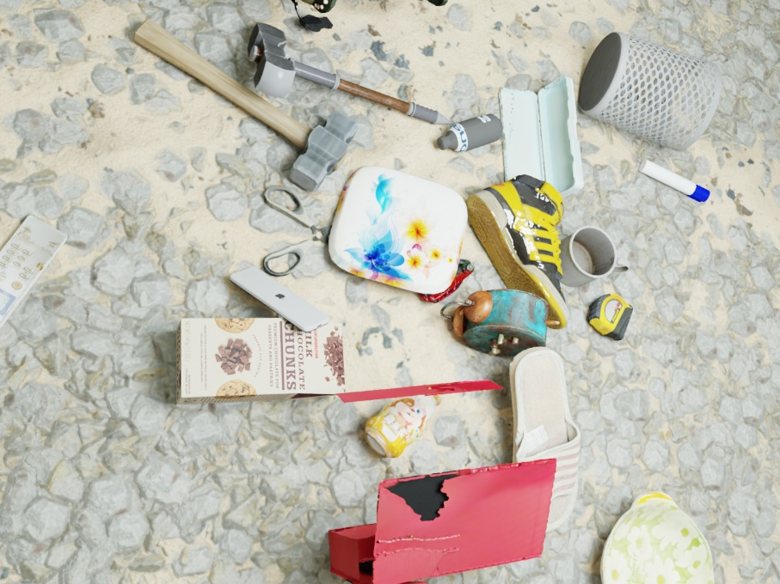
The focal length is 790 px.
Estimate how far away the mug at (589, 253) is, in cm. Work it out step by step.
Edge pixels: (561, 266), (628, 266)
Physical span parallel to the image plane ≈ 10.4 cm
Apparent span = 628 - 561 = 67 px
Depth = focal length × physical span / apparent span = 790 × 10.4 / 67 = 122.6 cm
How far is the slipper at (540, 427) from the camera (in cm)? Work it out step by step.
Edge pixels: (541, 347), (550, 531)
Physical span parallel to the image plane ≈ 25.5 cm
Apparent span = √((550 - 541)² + (531 - 347)²) = 184 px
Depth = focal length × physical span / apparent span = 790 × 25.5 / 184 = 109.5 cm
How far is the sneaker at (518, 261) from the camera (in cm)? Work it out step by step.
Edge pixels: (541, 180), (548, 326)
Physical span parallel to the image plane ≈ 22.1 cm
Apparent span = √((548 - 541)² + (326 - 180)²) = 146 px
Depth = focal length × physical span / apparent span = 790 × 22.1 / 146 = 119.6 cm
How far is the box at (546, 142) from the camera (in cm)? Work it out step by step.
Edge pixels: (558, 78), (569, 194)
Physical span parallel to the image plane ≈ 18.6 cm
Apparent span = √((569 - 558)² + (194 - 78)²) = 117 px
Depth = focal length × physical span / apparent span = 790 × 18.6 / 117 = 125.6 cm
